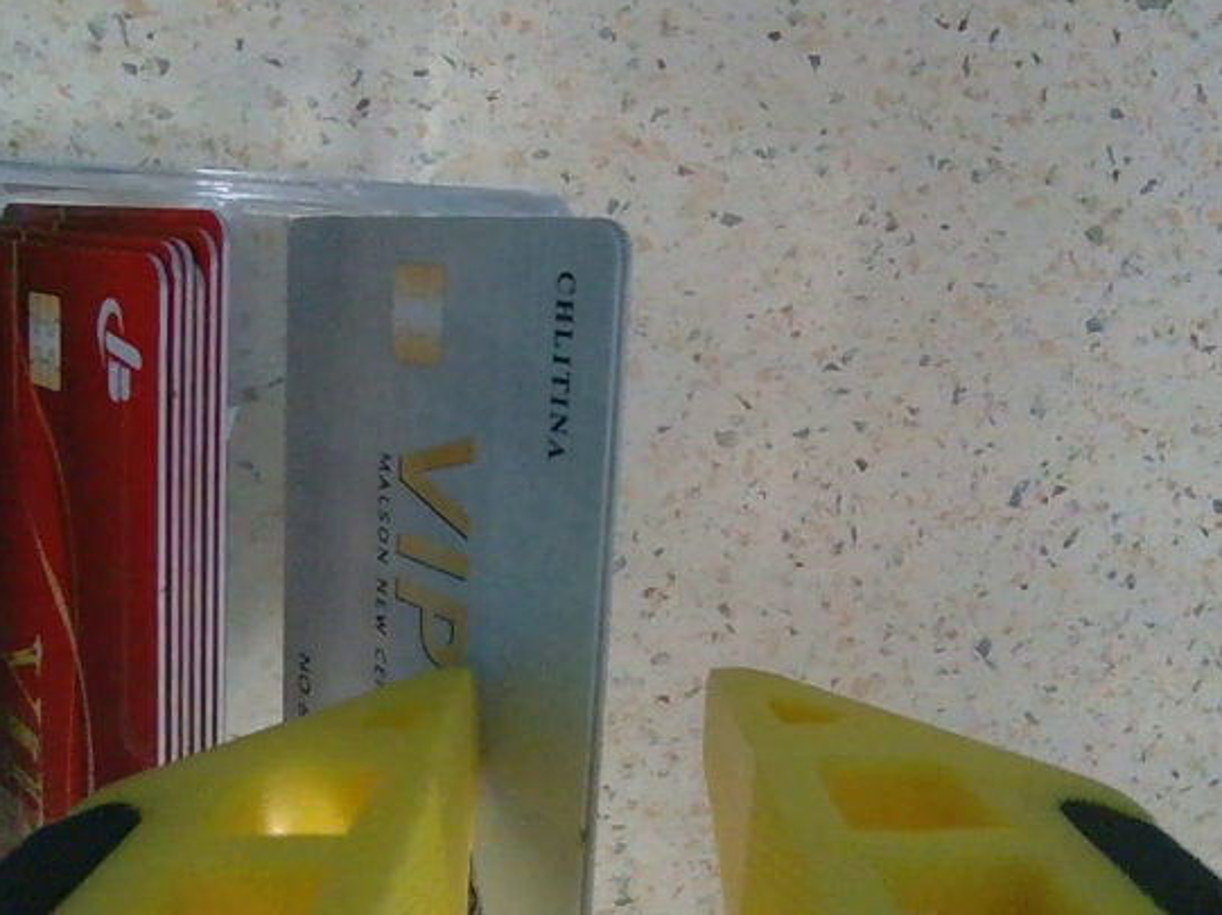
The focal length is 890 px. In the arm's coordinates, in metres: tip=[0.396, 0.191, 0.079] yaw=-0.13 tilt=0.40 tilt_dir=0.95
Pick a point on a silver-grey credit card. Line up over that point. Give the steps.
Silver-grey credit card: pixel (452, 394)
Spot straight below the gripper: (592, 710)
Offset right in the picture ≈ -0.013 m
Offset up in the picture ≈ 0.034 m
Picture right, in the arm's axes = (cos(yaw), sin(yaw)) = (cos(-0.13), sin(-0.13)) = (0.992, -0.130)
Picture up, in the arm's axes = (-sin(yaw), cos(yaw)) = (0.130, 0.992)
Move = offset right × picture right + offset up × picture up = -0.013 × (0.992, -0.130) + 0.034 × (0.130, 0.992) = (-0.008, 0.035) m
Goal = tip + move = (0.396, 0.191) + (-0.008, 0.035) = (0.388, 0.226) m
Distance to move = √((-0.008)² + 0.035²) = 0.036 m
Lined up before moving (within 0.02 m)? 0.036 ≥ 0.02, so no
